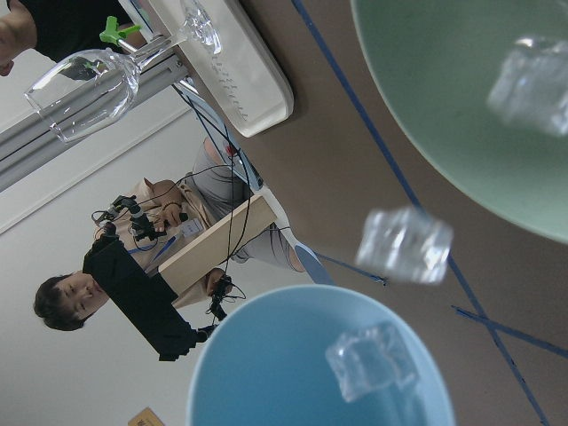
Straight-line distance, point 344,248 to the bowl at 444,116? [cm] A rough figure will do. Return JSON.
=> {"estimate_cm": 40}
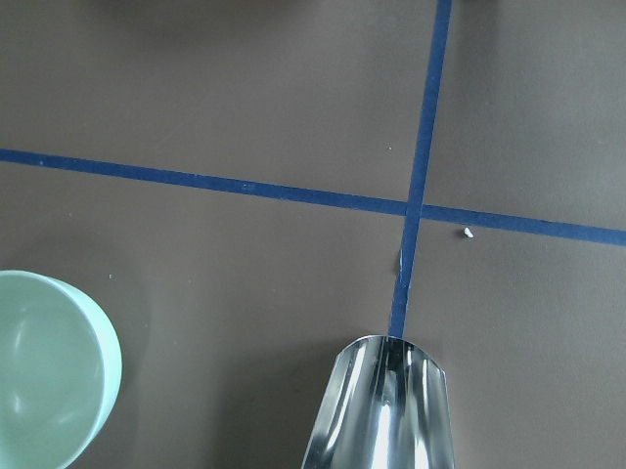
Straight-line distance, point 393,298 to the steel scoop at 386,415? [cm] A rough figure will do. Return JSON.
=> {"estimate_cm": 8}
